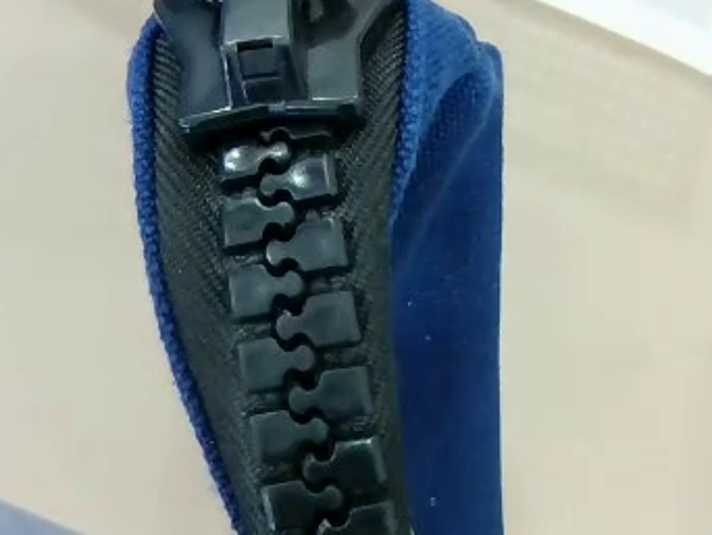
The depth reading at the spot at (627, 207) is 45.3 centimetres.
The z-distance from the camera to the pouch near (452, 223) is 13.1 centimetres.
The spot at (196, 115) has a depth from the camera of 8.1 centimetres.
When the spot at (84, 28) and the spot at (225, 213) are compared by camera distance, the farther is the spot at (84, 28).
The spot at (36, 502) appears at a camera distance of 46.6 centimetres.
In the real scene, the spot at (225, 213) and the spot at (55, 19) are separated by 43.5 centimetres, point to point.
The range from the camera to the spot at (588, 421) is 46.2 centimetres.
